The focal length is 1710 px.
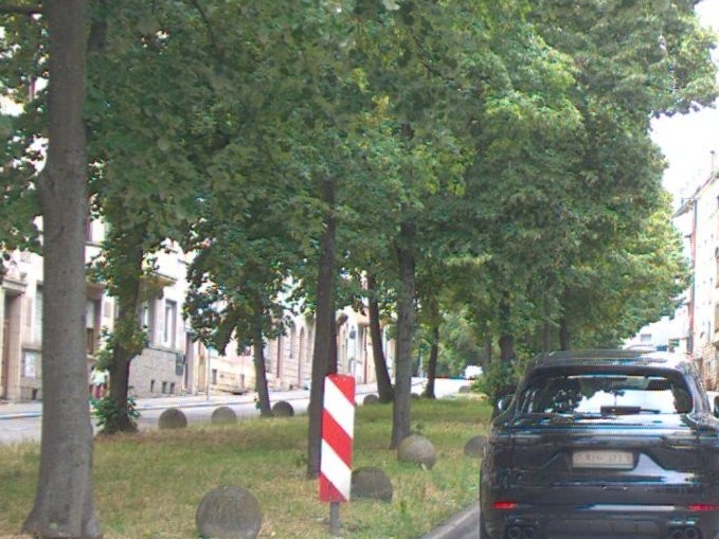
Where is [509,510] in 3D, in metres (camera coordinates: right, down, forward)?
(1.08, 1.66, 12.21)

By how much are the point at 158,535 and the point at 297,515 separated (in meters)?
2.53

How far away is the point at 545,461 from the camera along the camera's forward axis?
39.7 ft

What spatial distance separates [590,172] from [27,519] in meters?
12.8

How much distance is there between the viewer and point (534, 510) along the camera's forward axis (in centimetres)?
1219

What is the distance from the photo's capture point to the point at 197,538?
12798 mm

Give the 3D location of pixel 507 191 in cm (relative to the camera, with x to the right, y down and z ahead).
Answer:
(213, -108, 2453)

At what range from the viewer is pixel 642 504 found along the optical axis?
11937mm

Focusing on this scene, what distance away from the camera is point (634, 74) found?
79.3 ft

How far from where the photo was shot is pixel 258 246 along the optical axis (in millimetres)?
24041

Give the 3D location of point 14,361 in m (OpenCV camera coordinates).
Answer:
(-9.67, 2.51, 49.78)

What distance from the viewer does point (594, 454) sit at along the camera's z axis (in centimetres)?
1205

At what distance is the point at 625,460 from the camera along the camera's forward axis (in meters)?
12.0

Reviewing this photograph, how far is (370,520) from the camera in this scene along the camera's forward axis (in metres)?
14.7
